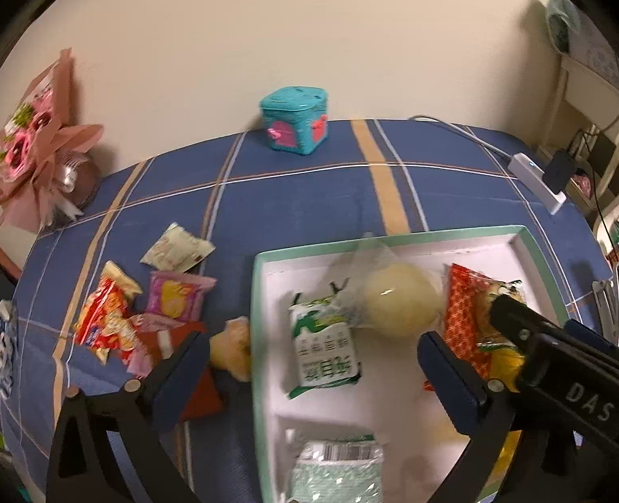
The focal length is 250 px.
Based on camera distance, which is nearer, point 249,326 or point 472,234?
point 249,326

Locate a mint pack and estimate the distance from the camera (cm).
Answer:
(336, 472), 10.7 cm

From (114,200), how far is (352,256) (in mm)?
438

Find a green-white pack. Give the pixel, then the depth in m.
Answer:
(324, 343), 0.161 m

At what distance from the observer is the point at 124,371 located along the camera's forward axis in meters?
0.177

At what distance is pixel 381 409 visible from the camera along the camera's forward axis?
150 millimetres

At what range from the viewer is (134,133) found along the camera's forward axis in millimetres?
368

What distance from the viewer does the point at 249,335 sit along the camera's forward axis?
6.81 inches

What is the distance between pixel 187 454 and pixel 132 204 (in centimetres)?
36.3

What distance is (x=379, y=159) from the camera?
31.0 centimetres

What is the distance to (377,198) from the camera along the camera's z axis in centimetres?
26.9

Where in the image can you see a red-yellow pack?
(108, 320)

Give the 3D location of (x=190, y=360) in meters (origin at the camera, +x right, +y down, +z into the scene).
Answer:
(-0.047, 0.042, 0.082)

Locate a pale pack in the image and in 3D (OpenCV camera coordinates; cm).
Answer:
(176, 251), at (-14.0, -0.1, 23.4)

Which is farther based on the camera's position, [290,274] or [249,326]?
[290,274]

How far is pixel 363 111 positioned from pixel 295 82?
0.132m

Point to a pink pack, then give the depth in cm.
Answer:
(176, 295), 18.7 cm

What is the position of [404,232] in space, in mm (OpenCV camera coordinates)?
(98, -20, 241)

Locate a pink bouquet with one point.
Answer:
(35, 146)

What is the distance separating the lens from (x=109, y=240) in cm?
28.6

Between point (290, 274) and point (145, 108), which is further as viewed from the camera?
point (145, 108)

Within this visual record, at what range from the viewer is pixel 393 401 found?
15.2cm

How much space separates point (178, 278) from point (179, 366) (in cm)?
14.6
